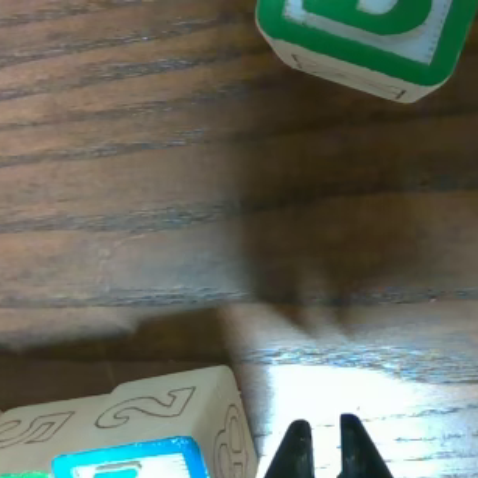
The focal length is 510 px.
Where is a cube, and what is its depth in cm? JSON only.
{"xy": [380, 45], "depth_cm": 7.3}
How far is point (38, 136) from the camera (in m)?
0.110
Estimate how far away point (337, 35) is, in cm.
7.3
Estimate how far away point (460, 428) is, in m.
0.121
